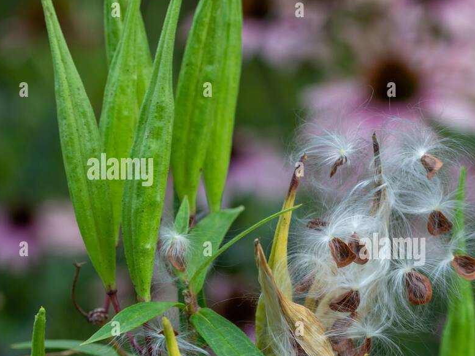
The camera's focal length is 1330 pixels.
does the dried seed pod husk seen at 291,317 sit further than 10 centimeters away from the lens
Yes
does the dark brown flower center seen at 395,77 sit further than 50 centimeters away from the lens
Yes
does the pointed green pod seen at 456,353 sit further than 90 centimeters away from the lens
No
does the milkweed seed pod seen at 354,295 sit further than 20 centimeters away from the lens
Yes
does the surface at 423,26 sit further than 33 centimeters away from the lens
Yes
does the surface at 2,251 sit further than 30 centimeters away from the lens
Yes
